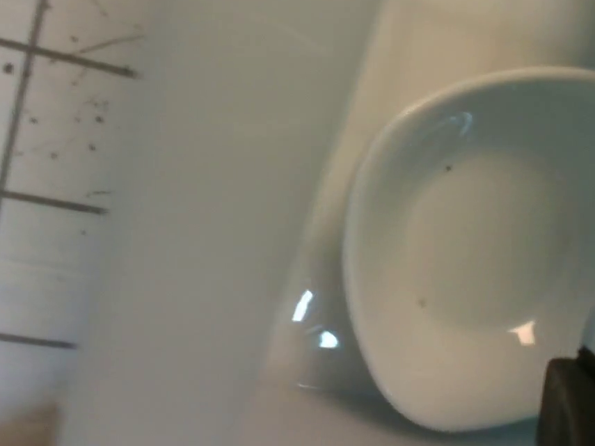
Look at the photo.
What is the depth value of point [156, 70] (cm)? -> 21.4 centimeters.
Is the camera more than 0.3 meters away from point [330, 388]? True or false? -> False
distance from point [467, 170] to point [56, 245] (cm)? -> Roughly 14.5 centimeters.
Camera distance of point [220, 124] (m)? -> The camera is 0.216 meters from point [220, 124].
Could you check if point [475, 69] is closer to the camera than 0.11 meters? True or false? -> False
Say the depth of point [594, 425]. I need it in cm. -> The depth is 9.0 centimeters.
